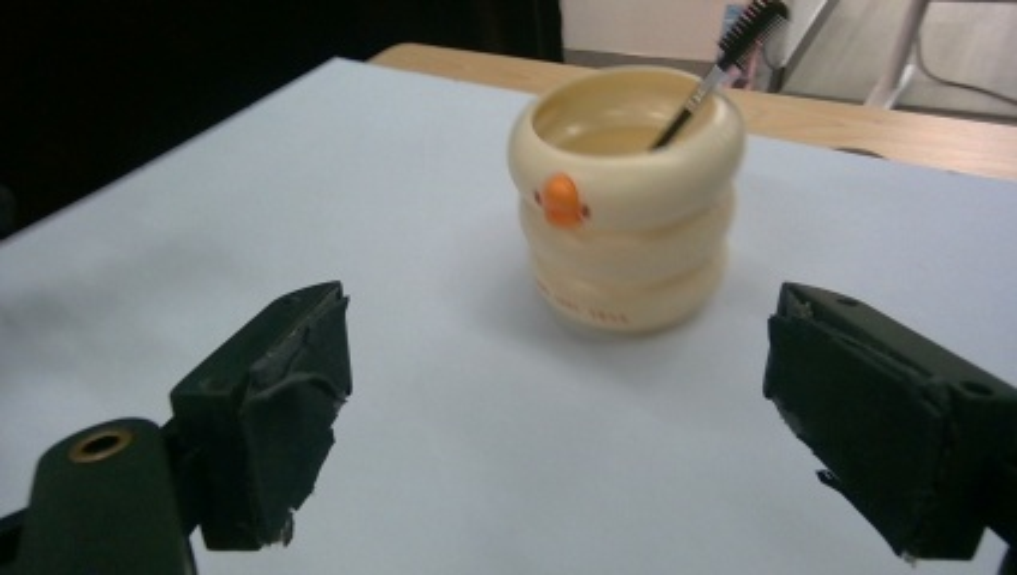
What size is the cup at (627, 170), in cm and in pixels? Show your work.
Actual size ≈ 12.9 cm
Endpoints: (627, 68), (627, 331)
Apparent size = 331 − 68 = 263 px
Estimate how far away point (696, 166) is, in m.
0.200
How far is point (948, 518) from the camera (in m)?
0.064
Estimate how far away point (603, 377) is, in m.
0.250
